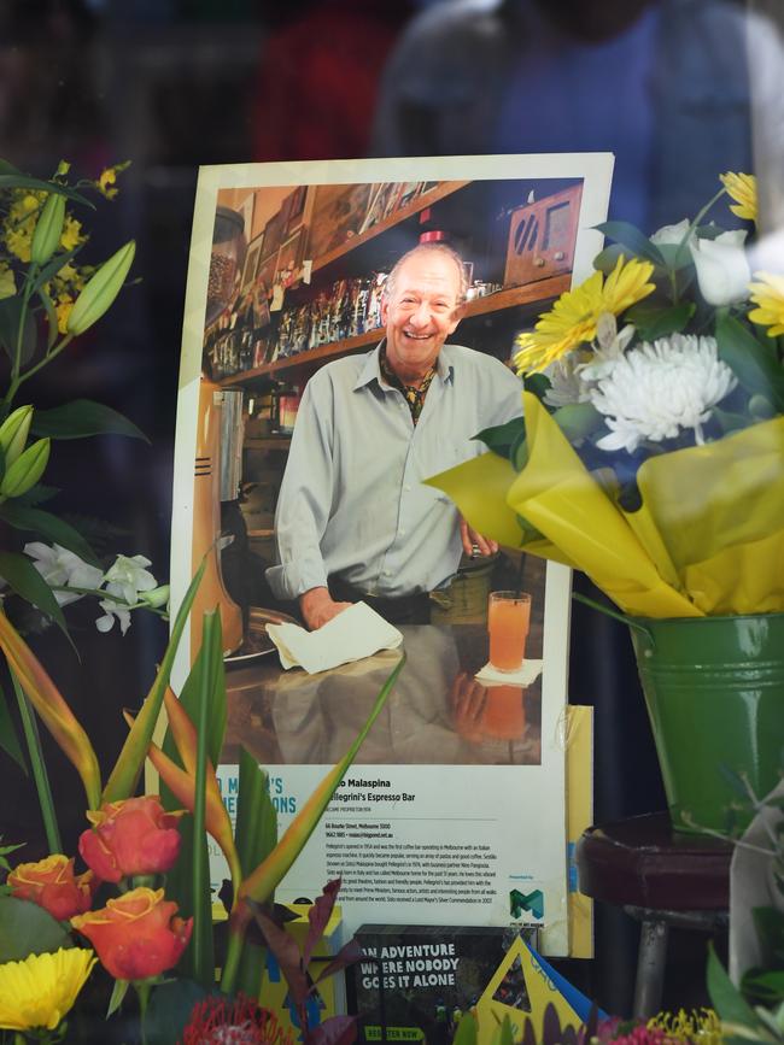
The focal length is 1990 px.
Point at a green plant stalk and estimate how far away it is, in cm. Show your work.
Location: (200, 792)
Opposite edges: (197, 973), (208, 615)
Size in the image = √((208 − 197)² + (973 − 615)²) = 358 px
True size ≈ 24.0 cm
Distance from the camera = focal length × true size ÷ size in the image = 1990 × 24.0 ÷ 358 = 133.4 cm
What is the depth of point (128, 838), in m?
1.31
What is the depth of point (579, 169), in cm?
132.9
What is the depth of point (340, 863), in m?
1.32
